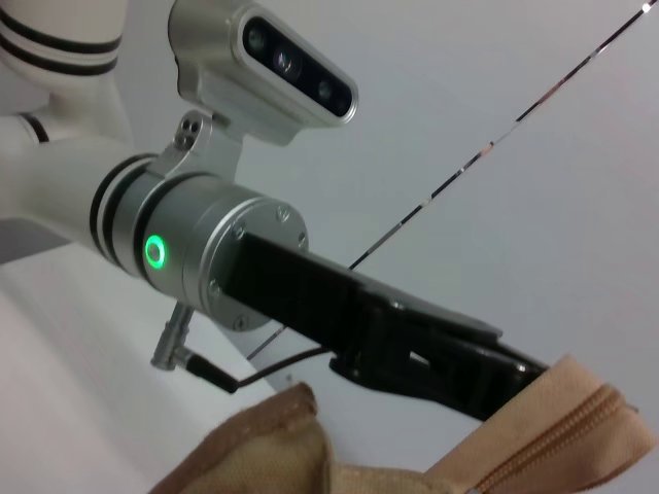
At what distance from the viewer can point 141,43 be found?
662 millimetres

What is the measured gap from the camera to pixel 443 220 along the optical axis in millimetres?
640

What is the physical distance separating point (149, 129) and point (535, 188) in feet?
1.337

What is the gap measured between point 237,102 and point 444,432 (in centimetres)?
45.8

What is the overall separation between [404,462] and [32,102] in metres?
0.571

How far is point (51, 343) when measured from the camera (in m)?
0.474

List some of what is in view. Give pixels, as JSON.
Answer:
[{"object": "zipper", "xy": [561, 437]}]

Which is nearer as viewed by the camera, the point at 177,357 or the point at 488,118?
the point at 177,357

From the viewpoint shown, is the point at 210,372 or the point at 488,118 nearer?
the point at 210,372

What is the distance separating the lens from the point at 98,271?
1.911 ft

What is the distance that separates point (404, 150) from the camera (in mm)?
637

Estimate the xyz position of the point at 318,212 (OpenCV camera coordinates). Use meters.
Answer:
(-0.019, -0.038, 0.663)

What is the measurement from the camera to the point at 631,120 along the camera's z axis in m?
0.593

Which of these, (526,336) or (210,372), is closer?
(210,372)

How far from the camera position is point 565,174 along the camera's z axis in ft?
2.005

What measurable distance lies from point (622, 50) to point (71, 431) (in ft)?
1.854

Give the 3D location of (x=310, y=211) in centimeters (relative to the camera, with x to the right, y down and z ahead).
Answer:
(-2.8, -4.0, 66.4)

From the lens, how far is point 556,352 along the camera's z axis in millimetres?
638
